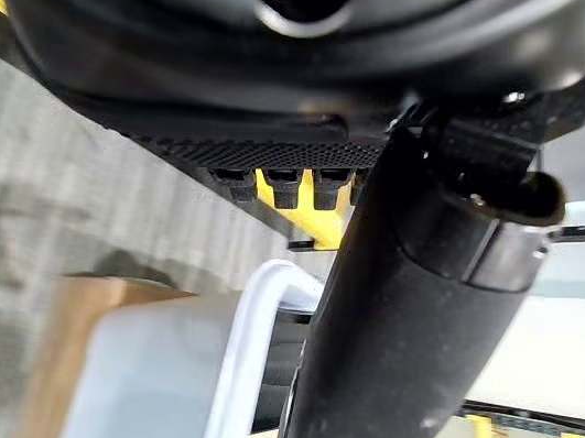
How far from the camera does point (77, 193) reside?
0.616 meters

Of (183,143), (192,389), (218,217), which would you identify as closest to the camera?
(183,143)

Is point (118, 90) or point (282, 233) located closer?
point (118, 90)

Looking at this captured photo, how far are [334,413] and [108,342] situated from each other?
1.429 ft

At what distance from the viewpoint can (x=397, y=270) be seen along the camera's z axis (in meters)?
0.061

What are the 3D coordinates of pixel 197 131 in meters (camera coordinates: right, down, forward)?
(-0.018, -0.017, 0.066)

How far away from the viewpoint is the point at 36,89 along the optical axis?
576 millimetres

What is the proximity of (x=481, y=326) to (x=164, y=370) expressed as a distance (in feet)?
1.183

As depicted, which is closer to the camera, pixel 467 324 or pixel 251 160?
pixel 467 324

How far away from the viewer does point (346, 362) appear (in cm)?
7.0

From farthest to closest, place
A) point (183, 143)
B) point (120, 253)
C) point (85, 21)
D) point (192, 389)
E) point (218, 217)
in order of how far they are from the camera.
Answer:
point (218, 217), point (120, 253), point (192, 389), point (183, 143), point (85, 21)

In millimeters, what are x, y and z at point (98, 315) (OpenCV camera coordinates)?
(-262, 132, 466)

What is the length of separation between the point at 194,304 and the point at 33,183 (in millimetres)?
392

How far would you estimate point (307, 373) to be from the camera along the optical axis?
79mm

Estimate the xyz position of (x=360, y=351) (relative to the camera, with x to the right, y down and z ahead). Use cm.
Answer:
(1.4, 2.8, 6.8)

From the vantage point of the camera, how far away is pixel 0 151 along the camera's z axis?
531 millimetres

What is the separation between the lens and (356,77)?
5.0 cm

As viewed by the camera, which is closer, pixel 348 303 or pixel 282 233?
pixel 348 303

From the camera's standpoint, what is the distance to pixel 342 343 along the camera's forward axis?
70 mm

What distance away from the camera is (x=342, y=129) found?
60 mm

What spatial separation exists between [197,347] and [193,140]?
304 millimetres

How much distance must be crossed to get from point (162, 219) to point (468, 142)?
76.8 centimetres

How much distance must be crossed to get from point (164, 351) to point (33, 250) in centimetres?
34.9
